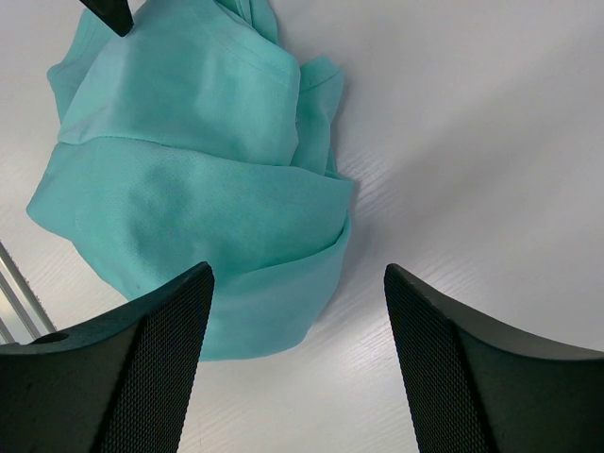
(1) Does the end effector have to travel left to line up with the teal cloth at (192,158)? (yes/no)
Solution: yes
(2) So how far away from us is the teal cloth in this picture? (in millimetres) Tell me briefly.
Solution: Close to 182 mm.
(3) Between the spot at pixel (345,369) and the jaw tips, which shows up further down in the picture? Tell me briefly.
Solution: In the picture, the spot at pixel (345,369) appears further down.
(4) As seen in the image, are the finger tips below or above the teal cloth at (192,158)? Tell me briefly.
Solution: In the image, the finger tips are below the teal cloth at (192,158).
